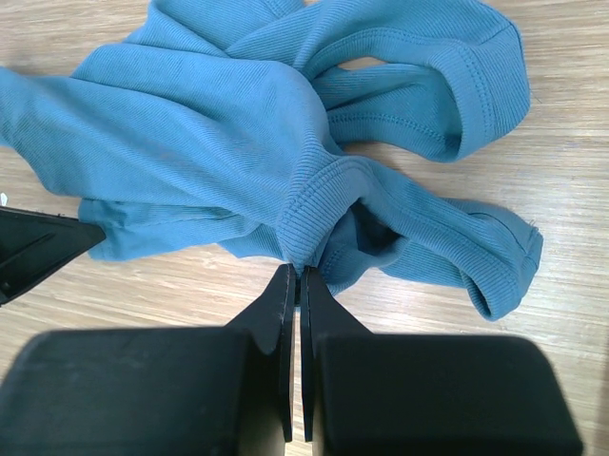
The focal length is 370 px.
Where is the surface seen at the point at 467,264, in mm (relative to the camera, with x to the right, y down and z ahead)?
(86, 20, 196)

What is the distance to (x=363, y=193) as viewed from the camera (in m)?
0.18

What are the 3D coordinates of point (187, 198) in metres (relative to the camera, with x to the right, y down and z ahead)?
(-0.086, -0.022, 0.271)

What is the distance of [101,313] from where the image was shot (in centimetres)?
35.0

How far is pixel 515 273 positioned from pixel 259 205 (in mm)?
150

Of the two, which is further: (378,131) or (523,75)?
(378,131)

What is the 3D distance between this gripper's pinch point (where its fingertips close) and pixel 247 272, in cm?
14.9

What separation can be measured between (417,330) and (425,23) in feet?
0.63

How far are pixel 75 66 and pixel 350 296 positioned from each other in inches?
11.76

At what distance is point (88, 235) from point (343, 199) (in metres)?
0.23

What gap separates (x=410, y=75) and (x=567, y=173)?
0.348ft

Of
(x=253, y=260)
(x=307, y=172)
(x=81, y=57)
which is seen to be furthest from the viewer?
(x=81, y=57)

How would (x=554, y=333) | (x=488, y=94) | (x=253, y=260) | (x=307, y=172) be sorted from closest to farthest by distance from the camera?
1. (x=307, y=172)
2. (x=488, y=94)
3. (x=554, y=333)
4. (x=253, y=260)

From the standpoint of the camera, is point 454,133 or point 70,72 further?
point 70,72

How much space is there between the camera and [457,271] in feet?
0.72

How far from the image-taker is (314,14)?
0.720 feet

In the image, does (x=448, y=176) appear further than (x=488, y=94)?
Yes

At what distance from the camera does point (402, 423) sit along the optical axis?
0.03 m

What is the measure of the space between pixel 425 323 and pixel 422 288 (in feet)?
0.08

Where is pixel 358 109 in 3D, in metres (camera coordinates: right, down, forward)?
(0.033, -0.075, 0.235)

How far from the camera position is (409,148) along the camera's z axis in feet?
0.75

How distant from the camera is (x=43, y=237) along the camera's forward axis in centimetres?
26.4

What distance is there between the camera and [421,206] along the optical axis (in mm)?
216

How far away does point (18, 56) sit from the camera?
1.089ft

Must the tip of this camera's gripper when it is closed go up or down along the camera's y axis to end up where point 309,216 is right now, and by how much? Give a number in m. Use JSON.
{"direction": "up", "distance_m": 0.022}

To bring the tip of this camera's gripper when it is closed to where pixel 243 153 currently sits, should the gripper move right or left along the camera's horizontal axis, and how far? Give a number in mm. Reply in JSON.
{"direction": "left", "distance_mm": 37}

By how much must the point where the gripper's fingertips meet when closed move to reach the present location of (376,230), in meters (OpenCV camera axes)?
(0.044, -0.016, 0.069)
